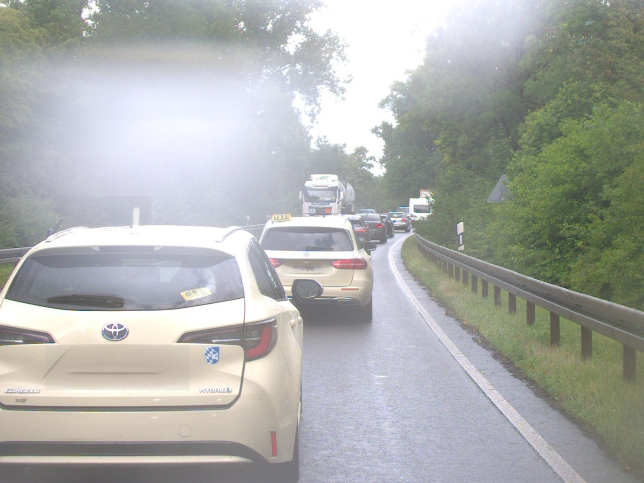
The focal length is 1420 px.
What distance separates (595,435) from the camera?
9.65m

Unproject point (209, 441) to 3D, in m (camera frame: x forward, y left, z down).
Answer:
(6.71, 0.53, 0.94)

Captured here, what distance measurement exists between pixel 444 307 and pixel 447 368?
30.3ft

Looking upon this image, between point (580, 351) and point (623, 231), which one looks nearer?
point (580, 351)

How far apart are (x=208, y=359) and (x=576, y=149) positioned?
2562 centimetres

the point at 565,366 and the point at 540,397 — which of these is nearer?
the point at 540,397

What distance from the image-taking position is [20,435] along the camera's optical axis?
6.74 metres

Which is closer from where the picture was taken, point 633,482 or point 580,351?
point 633,482

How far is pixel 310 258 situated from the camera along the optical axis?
62.0 feet

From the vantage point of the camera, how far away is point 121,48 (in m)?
59.7

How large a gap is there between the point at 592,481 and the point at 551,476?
9.7 inches

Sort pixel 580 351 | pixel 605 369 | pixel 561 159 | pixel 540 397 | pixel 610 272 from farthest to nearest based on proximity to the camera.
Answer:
pixel 561 159 → pixel 610 272 → pixel 580 351 → pixel 605 369 → pixel 540 397

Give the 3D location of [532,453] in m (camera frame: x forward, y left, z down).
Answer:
(9.14, -1.36, 1.36)

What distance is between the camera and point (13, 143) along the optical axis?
44.0 m

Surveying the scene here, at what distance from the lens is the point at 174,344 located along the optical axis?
22.0ft

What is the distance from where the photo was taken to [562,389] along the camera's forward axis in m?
11.7

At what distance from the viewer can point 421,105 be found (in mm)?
59115

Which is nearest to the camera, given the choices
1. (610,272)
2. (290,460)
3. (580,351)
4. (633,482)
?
(290,460)

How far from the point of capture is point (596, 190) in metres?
30.0

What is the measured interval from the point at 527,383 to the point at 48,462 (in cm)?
713

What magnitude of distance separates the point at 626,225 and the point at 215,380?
20145mm

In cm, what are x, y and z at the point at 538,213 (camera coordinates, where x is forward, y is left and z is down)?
(3104, -475, -61)

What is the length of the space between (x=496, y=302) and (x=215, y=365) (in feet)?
50.3
